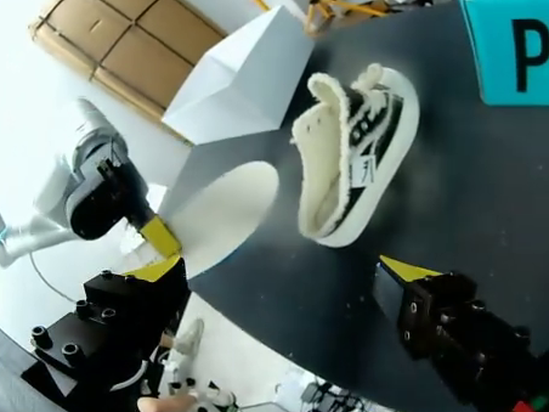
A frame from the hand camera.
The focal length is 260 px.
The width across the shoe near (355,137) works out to 14 cm.
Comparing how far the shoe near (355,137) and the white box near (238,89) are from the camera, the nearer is the shoe.
